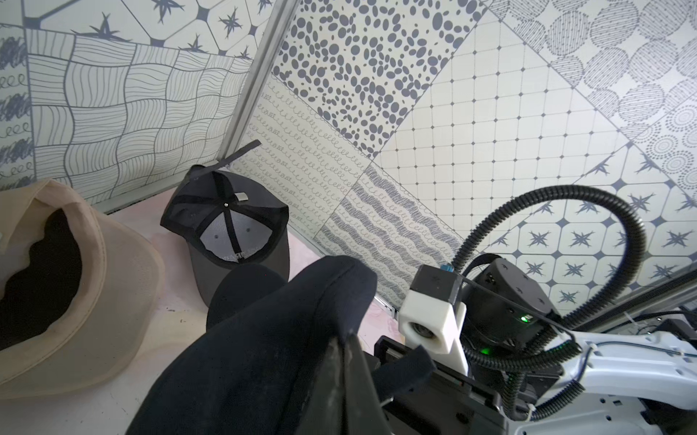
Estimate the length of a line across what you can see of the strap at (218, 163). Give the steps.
Actual size ~ 12.8 cm
Opposite edges: (190, 178), (260, 142)
Apparent size = sqrt((260 - 190)**2 + (178 - 142)**2) = 79 px
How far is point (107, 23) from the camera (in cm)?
28.7
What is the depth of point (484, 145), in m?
0.527
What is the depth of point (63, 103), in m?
0.298
